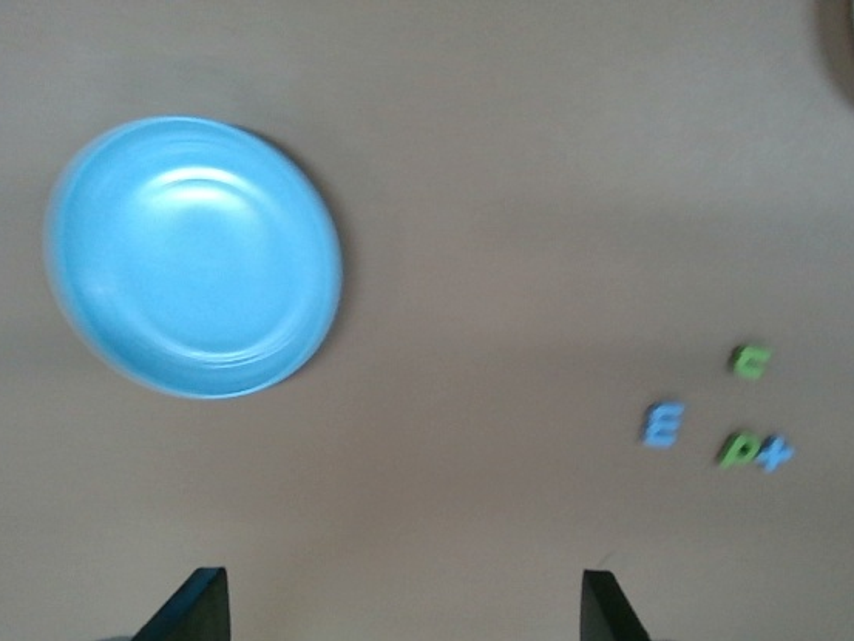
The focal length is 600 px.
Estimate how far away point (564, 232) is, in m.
0.449
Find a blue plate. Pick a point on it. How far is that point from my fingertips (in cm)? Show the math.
Where the fingertips would meet: pixel (404, 603), depth ≈ 16.4 cm
Blue plate: pixel (195, 255), depth ≈ 43.9 cm
Ahead = object depth - fingertip depth = 43.9 - 16.4 = 27.5 cm
Right of the fingertips ≈ -17.1 cm
Down from the fingertips ≈ -15.2 cm
Total distance = √(ahead² + right² + down²) = √(27.5² + (-17.1)² + (-15.2)²) = 35.8 cm
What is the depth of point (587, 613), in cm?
14.4
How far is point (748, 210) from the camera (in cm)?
44.9
